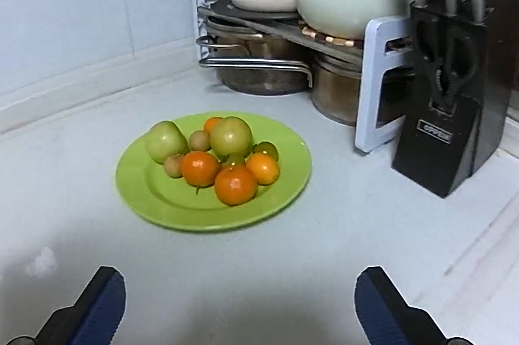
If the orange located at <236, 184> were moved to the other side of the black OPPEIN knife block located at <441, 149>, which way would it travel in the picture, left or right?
right
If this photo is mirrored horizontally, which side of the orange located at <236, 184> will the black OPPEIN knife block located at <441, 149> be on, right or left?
left
